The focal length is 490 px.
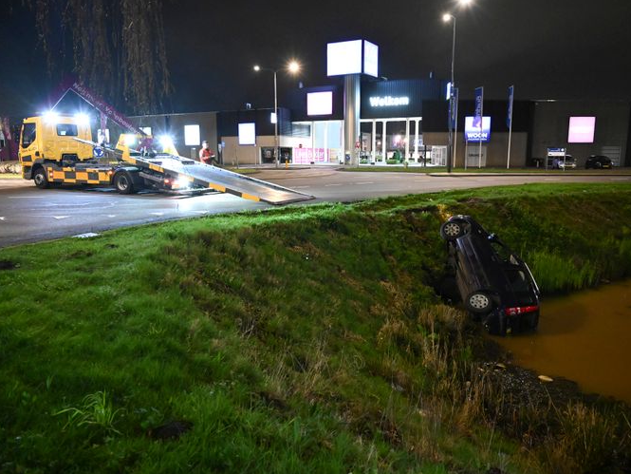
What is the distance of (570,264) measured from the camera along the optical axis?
12382mm

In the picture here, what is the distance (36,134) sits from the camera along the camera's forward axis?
69.4ft

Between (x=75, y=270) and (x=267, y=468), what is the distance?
4.00m

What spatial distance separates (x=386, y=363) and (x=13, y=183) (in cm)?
2515

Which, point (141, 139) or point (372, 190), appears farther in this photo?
point (141, 139)

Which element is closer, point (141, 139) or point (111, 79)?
point (141, 139)

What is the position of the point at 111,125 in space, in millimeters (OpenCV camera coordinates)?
(-9765, -5321, 23629)

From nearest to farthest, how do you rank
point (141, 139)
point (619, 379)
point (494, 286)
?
point (619, 379) < point (494, 286) < point (141, 139)

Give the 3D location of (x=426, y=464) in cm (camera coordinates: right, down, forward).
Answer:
(82, 167, 353)

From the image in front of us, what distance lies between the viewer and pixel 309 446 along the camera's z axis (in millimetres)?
3387

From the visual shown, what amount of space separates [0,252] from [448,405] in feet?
20.1

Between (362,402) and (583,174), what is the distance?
1353 inches

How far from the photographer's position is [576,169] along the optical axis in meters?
45.3

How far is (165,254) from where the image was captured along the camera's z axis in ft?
21.7

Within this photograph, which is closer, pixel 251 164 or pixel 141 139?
pixel 141 139

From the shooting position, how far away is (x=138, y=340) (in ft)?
14.1

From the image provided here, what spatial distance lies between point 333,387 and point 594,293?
388 inches

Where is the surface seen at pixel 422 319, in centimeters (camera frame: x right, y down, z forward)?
(194, 149, 870)

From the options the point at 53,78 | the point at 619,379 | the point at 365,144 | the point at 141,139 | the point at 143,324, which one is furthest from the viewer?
the point at 365,144

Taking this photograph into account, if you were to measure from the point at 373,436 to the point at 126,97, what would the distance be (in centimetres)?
3129

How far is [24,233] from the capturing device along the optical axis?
9.84 meters

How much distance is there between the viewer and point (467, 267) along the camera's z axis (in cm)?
950

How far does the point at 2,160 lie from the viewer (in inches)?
1449
